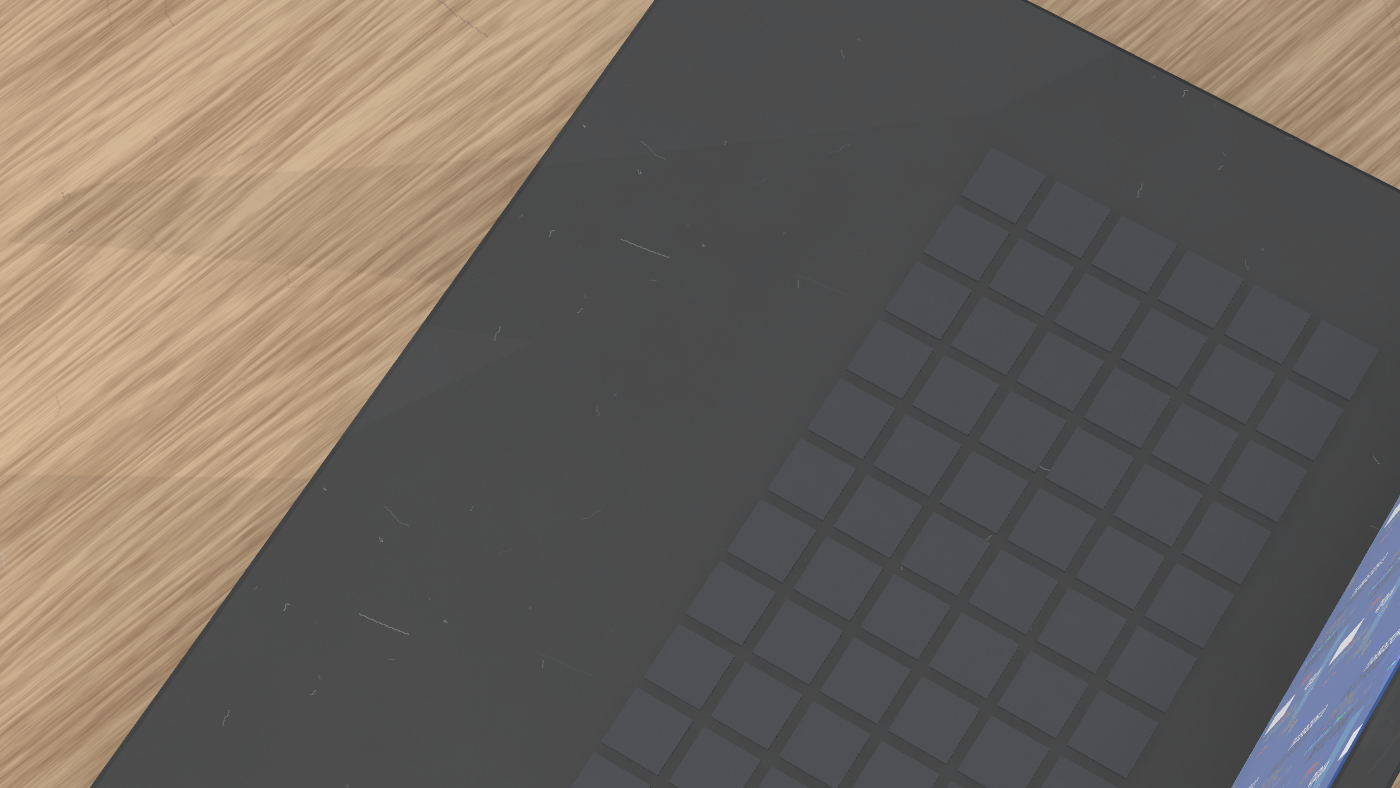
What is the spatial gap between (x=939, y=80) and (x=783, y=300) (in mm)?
75

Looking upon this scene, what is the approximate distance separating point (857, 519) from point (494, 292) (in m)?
0.11

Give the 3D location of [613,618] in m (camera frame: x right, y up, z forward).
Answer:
(-0.021, -0.054, 0.792)

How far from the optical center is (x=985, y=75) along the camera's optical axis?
850mm

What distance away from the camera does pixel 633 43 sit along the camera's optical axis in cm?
85.7

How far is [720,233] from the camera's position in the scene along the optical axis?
0.83m

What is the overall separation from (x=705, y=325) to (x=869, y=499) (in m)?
0.06

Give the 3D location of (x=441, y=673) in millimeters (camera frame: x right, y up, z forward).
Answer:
(-62, -67, 788)

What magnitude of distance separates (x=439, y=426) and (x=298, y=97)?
0.11 metres

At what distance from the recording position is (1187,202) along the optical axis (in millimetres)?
833

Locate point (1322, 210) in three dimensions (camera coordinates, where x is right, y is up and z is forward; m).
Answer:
(0.158, 0.047, 0.831)

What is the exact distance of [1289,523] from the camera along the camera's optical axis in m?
0.80

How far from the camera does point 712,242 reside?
2.731ft

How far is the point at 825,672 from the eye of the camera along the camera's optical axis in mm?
785

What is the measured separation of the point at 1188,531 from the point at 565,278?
0.17m

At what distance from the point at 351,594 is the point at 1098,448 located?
0.19 metres

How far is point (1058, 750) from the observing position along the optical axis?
775mm

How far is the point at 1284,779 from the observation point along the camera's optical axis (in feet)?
2.11
